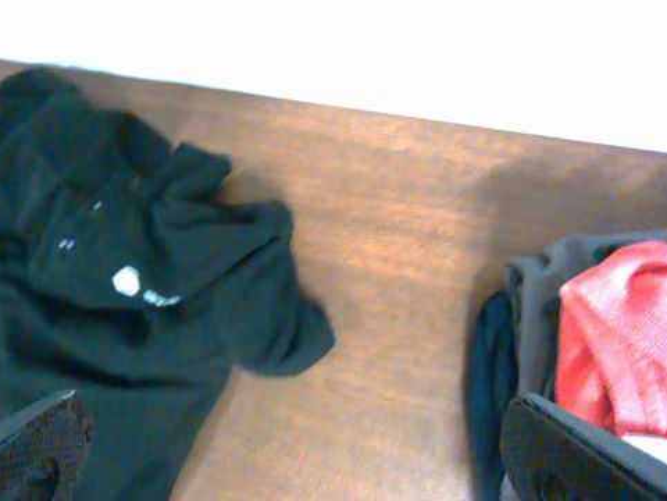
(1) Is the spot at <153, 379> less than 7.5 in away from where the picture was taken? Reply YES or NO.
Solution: NO.
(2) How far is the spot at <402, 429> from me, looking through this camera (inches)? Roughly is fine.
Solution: 14 in, roughly.
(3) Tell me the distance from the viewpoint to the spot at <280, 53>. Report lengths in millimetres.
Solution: Roughly 375 mm from the viewpoint.
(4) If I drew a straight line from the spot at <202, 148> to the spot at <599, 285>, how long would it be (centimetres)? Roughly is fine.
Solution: ~34 cm
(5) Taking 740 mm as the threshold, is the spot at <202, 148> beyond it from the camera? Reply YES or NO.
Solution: NO.
